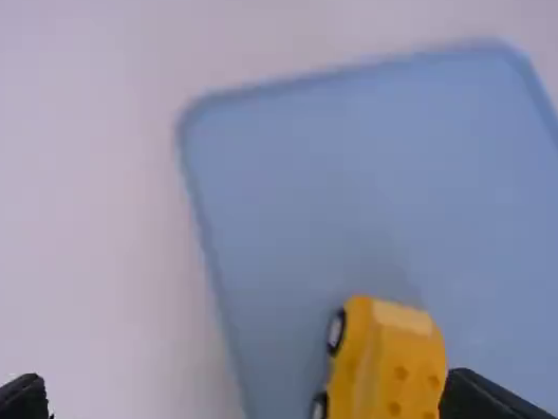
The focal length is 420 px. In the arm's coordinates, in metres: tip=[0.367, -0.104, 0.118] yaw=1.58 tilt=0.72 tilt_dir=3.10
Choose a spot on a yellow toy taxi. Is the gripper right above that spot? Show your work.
Yellow toy taxi: pixel (390, 390)
Spot straight below the gripper: (235, 370)
Gap right in the image: about 0.072 m
Gap up in the image: about -0.009 m
Image right, in the arm's axes = (cos(yaw), sin(yaw)) = (cos(1.58), sin(1.58)) = (-0.009, 1.000)
Image up, in the arm's axes = (-sin(yaw), cos(yaw)) = (-1.000, -0.009)
Move = gap right * image right + gap up * image up = 0.072 * (-0.009, 1.000) + (-0.009) * (-1.000, -0.009) = (0.008, 0.072) m
Target = tip + move = (0.367, -0.104) + (0.008, 0.072) = (0.375, -0.032) m
Distance to move = sqrt(0.008^2 + 0.072^2) = 0.072 m
Lined up (within 0.02 m)? 0.072 >= 0.02, so no
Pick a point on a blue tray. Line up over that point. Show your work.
Blue tray: pixel (305, 175)
Spot straight below the gripper: (235, 370)
Gap right in the image: about 0.048 m
Gap up in the image: about 0.126 m
Image right, in the arm's axes = (cos(yaw), sin(yaw)) = (cos(1.58), sin(1.58)) = (-0.009, 1.000)
Image up, in the arm's axes = (-sin(yaw), cos(yaw)) = (-1.000, -0.009)
Move = gap right * image right + gap up * image up = 0.048 * (-0.009, 1.000) + 0.126 * (-1.000, -0.009) = (-0.126, 0.047) m
Target = tip + move = (0.367, -0.104) + (-0.126, 0.047) = (0.241, -0.057) m
Distance to move = sqrt((-0.126)^2 + 0.047^2) = 0.134 m
Lined up before moving (within 0.02 m)? 0.134 >= 0.02, so no
